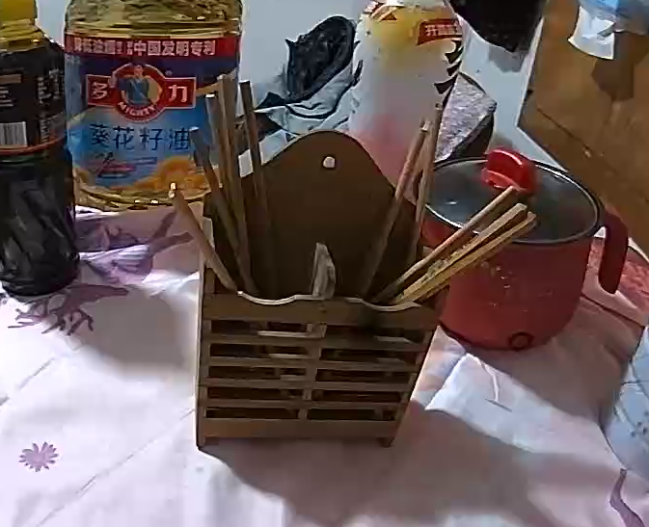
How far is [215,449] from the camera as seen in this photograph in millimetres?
379

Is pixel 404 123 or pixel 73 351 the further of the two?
pixel 404 123

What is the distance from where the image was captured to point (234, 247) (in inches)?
14.19

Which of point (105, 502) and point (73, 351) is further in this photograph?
point (73, 351)

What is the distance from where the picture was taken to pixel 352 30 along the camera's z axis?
1.256 m

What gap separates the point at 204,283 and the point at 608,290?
42.8 centimetres

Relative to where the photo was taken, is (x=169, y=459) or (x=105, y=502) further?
(x=169, y=459)

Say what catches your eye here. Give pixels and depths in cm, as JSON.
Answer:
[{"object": "white bottle", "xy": [403, 57], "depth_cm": 53.3}, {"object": "dark sauce bottle", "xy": [24, 163], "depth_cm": 42.7}, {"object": "slatted wooden utensil holder", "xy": [307, 365], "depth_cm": 36.1}, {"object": "red lidded pot", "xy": [519, 269], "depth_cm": 46.1}, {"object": "big oil jug", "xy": [152, 66], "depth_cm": 48.5}]

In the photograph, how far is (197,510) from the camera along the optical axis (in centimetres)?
33.5

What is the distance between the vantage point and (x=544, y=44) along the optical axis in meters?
1.200

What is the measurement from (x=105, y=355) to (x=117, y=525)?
160mm

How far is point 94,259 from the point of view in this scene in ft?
1.780

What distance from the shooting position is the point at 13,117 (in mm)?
405

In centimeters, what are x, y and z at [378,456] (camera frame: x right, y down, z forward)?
(4.0, 13.4, 40.1)

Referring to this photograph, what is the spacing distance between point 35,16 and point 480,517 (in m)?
0.495

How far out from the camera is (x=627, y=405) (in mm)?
451

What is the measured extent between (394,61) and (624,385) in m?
0.352

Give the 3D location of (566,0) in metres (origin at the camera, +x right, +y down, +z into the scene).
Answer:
(0.521, -0.570, 1.095)
